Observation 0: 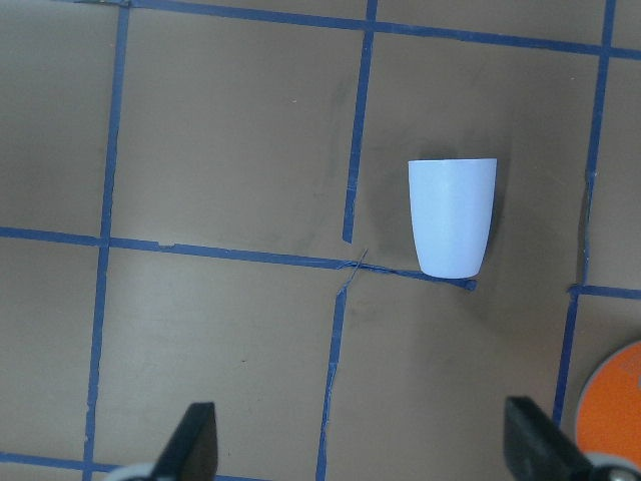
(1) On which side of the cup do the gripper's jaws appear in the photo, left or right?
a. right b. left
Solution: b
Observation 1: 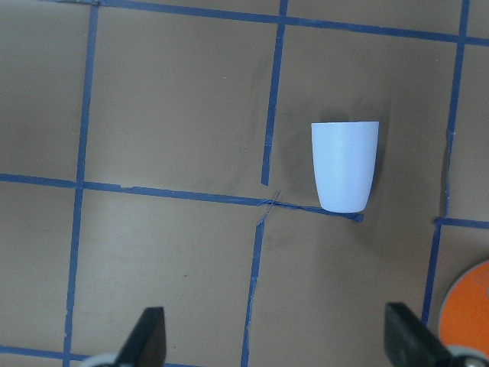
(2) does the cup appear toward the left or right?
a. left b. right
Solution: b
